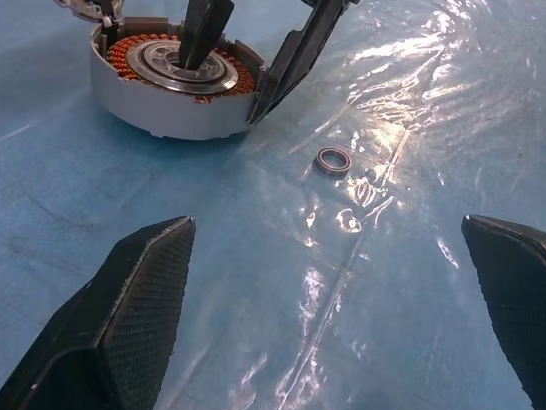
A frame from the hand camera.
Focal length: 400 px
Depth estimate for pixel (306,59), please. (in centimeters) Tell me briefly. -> Close to 18.7 cm.
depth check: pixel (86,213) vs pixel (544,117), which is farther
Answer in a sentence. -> Pixel (544,117) is deeper.
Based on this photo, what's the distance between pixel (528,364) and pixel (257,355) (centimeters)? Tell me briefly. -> roughly 8.4 cm
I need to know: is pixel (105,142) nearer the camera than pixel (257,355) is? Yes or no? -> no
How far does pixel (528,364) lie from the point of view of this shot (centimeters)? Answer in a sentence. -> The camera is 7.4 cm from pixel (528,364).
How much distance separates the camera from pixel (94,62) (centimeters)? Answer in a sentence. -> It's roughly 18.9 cm from the lens.
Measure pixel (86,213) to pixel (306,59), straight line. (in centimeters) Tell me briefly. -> 12.1 cm
